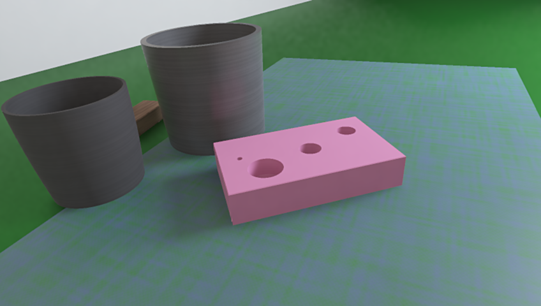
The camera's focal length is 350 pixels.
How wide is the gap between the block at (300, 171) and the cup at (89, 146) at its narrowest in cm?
5.8
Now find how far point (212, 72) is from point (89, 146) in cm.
10.4
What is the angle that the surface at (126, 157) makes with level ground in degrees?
85
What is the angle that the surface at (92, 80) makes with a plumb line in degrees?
2
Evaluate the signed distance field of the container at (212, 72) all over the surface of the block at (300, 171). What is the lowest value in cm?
2.2
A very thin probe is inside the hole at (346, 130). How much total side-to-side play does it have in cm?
1.5
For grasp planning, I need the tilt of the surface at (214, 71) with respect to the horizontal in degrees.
87
